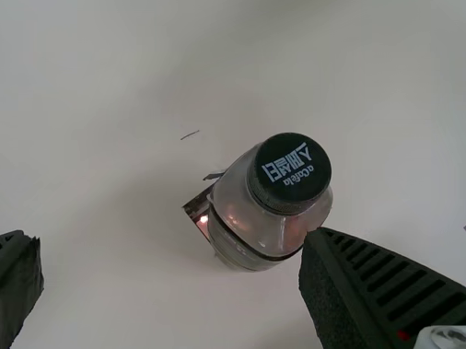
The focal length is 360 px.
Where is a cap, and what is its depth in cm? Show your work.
Position in the image: (290, 169)
Opposite edges: (259, 202), (316, 142)
Size in the image = √((316 − 259)² + (202 − 142)²) = 83 px
Physical size ≈ 4.1 cm
Distance = focal length × physical size ÷ size in the image = 360 × 4.1 ÷ 83 = 17.8 cm
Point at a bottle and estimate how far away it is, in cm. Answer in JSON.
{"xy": [272, 197], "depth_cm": 17.1}
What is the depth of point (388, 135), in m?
0.364
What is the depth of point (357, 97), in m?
0.375
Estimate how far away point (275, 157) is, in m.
0.177
